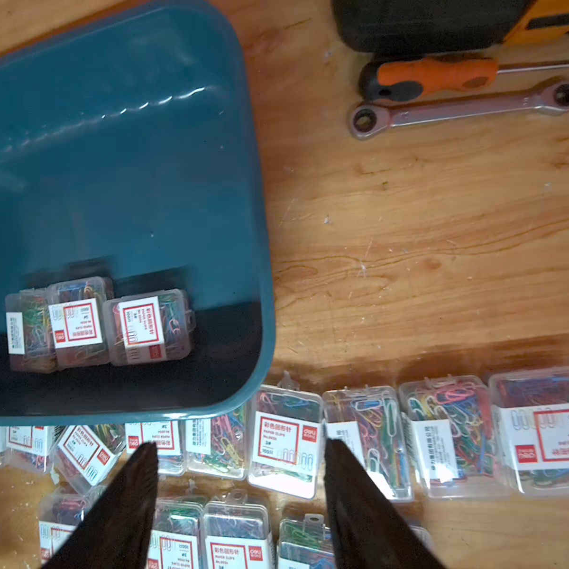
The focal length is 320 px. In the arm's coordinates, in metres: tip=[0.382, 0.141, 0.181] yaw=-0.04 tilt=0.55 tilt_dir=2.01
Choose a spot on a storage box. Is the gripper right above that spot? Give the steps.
Storage box: pixel (42, 173)
Spot straight below the gripper: (300, 351)
Error right in the picture: about -0.246 m
Error up in the picture: about 0.147 m
Picture right, in the arm's axes = (cos(yaw), sin(yaw)) = (cos(-0.04), sin(-0.04)) = (0.999, -0.040)
Picture up, in the arm's axes = (-sin(yaw), cos(yaw)) = (0.040, 0.999)
Move = error right * picture right + error up * picture up = -0.246 * (0.999, -0.040) + 0.147 * (0.040, 0.999) = (-0.240, 0.157) m
New position = tip + move = (0.382, 0.141) + (-0.240, 0.157) = (0.142, 0.298) m
Distance to move = sqrt((-0.240)^2 + 0.157^2) = 0.287 m
Lined up (within 0.02 m)? 0.287 >= 0.02, so no
